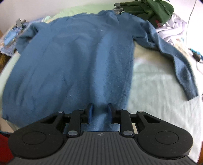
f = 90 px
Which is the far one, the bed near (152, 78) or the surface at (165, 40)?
The surface at (165, 40)
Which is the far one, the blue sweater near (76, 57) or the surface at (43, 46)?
The surface at (43, 46)
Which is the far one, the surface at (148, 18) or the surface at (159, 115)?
The surface at (148, 18)
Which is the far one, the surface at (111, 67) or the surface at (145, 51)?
The surface at (145, 51)
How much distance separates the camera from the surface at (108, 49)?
22cm
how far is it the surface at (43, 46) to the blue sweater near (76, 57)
15cm
